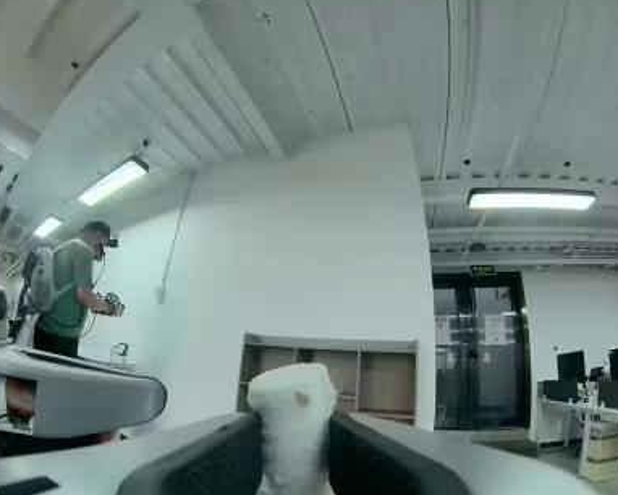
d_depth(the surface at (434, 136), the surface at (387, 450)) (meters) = 1.80
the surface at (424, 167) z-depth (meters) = 2.16
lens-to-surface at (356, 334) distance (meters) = 1.17
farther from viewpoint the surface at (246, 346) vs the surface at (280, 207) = surface at (280, 207)
